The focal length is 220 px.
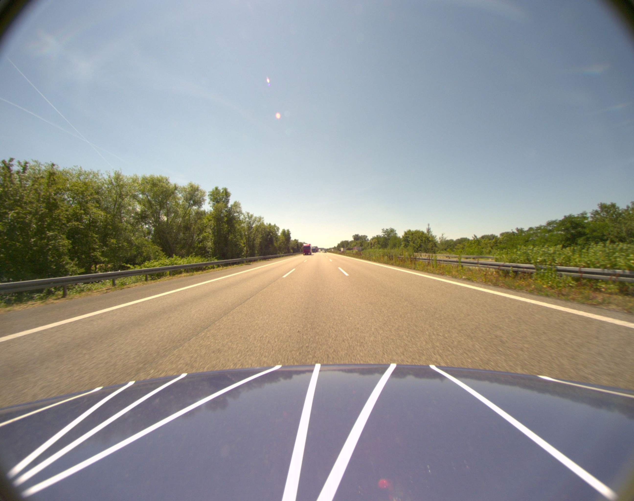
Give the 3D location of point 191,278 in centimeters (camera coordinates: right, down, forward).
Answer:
(-836, 169, 1472)

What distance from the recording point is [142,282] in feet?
46.9

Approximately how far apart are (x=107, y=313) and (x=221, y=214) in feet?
78.4

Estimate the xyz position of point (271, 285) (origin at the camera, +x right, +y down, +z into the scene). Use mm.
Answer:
(-2274, 1585, 10769)

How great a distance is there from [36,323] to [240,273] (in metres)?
11.1

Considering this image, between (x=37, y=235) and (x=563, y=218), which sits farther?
(x=563, y=218)

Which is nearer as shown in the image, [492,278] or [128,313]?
[128,313]

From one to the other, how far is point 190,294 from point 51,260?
28.0 feet

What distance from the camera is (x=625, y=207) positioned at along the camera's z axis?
26.1m

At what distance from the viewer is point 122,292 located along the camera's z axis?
991 cm

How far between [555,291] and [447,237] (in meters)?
82.0

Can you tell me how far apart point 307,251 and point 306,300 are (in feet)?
229

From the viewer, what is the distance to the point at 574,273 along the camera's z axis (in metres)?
7.00

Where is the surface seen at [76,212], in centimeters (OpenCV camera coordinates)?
(-1471, -246, 1354)

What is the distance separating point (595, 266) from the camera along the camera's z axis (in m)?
6.62

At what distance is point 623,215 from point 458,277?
104 feet

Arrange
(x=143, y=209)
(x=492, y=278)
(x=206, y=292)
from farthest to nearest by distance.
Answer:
(x=143, y=209)
(x=492, y=278)
(x=206, y=292)

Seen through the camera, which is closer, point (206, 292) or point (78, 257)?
point (206, 292)

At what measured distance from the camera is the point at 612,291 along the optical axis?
621 centimetres

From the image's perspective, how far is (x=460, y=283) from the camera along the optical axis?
32.0 ft

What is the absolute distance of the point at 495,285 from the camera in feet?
29.3

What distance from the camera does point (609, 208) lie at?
85.8ft

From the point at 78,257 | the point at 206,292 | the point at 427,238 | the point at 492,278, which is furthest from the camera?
the point at 427,238
